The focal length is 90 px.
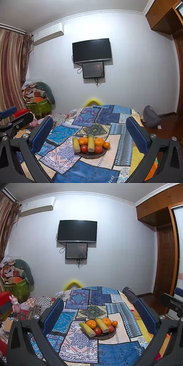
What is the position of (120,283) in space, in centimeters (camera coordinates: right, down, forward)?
(65.1, 20.6, 184.0)

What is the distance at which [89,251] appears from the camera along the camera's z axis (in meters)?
1.596

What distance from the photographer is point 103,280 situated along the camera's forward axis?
1.750 meters

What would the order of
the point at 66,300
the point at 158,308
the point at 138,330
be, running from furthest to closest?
the point at 158,308, the point at 66,300, the point at 138,330

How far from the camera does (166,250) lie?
1.473 meters

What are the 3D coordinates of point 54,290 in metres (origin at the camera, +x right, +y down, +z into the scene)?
(-0.749, 0.319, 1.604)

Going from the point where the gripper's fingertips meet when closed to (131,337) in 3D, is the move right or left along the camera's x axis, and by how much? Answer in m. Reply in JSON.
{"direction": "right", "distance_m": 0.194}

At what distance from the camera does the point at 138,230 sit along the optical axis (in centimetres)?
167.8

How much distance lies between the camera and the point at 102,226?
1.543 m

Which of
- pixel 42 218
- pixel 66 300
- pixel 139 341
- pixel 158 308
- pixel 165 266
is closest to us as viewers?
pixel 139 341

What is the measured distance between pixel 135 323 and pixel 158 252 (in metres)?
2.195

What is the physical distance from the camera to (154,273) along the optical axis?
77.08 inches

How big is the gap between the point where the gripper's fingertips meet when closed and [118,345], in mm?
374

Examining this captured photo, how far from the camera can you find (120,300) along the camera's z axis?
773 mm

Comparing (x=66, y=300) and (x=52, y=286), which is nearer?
(x=66, y=300)

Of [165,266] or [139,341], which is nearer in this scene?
[139,341]

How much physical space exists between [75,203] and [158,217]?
5.959 feet

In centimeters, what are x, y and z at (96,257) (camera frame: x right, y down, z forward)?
(8.8, -33.3, 163.8)

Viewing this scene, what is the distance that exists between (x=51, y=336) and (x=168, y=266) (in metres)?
2.417

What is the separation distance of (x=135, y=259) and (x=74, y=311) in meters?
1.752

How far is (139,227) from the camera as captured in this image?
65.63 inches

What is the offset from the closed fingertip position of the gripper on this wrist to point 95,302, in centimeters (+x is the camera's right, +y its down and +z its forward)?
(1.6, 21.9, 61.4)

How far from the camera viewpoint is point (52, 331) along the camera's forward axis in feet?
1.246

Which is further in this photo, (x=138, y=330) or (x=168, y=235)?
(x=168, y=235)

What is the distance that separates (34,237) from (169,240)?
3.020 meters

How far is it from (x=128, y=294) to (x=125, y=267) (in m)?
0.596

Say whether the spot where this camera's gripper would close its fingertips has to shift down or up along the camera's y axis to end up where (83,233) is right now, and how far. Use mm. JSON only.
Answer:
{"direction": "up", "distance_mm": 765}
